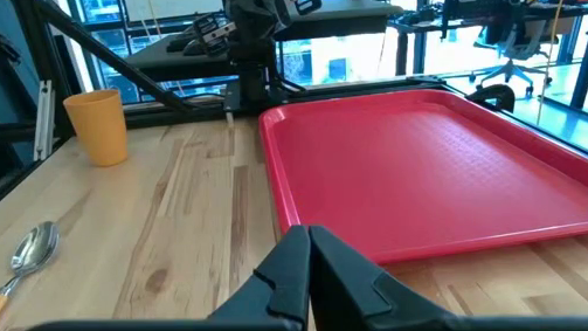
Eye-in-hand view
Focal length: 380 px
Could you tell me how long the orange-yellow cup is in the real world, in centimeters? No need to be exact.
11 cm

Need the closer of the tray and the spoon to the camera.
the spoon

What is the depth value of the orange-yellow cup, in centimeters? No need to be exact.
53 cm

